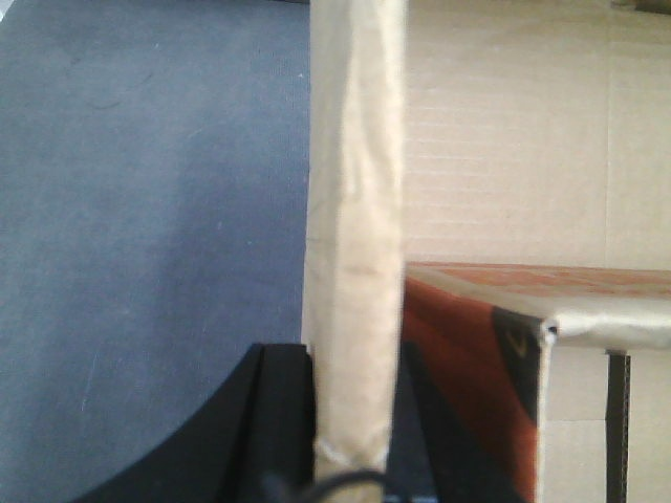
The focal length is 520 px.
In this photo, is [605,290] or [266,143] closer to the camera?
[605,290]

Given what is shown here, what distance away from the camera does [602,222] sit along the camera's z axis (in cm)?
28.1

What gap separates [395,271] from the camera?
0.268 feet

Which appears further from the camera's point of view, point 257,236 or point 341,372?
point 257,236

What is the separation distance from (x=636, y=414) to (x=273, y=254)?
373mm

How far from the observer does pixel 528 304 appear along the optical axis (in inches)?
4.41

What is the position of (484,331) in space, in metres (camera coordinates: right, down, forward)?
(0.036, 0.023, 0.117)

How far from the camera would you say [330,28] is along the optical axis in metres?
0.103

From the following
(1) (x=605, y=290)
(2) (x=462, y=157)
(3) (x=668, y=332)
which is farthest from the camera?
(2) (x=462, y=157)

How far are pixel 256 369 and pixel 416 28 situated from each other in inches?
8.86

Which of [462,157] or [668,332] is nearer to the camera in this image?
[668,332]

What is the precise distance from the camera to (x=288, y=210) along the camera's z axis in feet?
1.944

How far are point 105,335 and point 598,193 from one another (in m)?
0.431

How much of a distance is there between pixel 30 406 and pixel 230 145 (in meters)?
0.343

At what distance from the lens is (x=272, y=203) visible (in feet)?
1.956

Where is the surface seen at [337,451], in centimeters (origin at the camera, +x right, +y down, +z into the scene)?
(0.2, 3.4, 7.8)

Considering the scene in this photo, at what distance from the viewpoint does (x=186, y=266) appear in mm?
542

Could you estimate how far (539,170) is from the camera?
0.909 ft

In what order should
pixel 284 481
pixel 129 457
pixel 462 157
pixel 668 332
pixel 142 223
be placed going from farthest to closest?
1. pixel 142 223
2. pixel 129 457
3. pixel 462 157
4. pixel 668 332
5. pixel 284 481

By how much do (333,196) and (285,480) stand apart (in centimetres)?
4.4

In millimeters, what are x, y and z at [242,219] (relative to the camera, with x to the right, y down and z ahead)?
(-91, -9, 580)

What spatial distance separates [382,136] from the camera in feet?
0.267

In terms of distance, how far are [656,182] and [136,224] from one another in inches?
18.68
